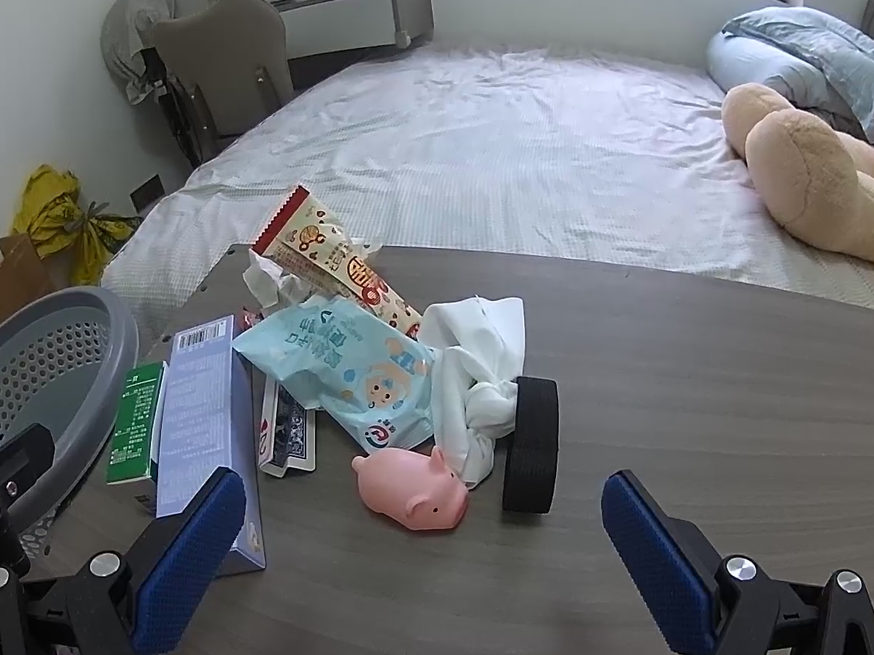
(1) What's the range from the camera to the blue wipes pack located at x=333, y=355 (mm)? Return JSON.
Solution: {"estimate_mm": 209}
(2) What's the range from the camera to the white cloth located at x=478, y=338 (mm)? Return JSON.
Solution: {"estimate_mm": 222}
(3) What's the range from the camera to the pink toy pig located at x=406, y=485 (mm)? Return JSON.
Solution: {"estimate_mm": 177}
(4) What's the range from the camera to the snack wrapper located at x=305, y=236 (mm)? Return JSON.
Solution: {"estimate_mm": 236}
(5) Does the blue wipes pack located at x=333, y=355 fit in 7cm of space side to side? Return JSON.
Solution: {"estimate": true}
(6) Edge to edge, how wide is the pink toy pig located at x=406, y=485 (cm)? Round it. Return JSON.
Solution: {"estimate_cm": 5}
